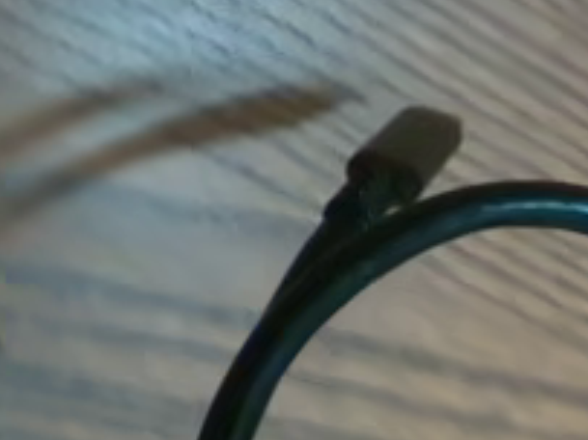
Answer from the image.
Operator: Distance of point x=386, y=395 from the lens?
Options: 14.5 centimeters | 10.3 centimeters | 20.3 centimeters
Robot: 20.3 centimeters
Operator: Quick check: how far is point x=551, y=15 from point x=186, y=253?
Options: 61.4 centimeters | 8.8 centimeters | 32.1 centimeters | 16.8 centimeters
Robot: 8.8 centimeters
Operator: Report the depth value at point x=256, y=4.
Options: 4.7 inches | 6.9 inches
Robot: 6.9 inches
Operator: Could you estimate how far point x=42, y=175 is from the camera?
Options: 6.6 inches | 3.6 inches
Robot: 6.6 inches
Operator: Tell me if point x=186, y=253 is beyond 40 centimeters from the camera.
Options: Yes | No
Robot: No
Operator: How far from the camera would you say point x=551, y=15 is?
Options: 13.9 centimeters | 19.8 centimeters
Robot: 19.8 centimeters
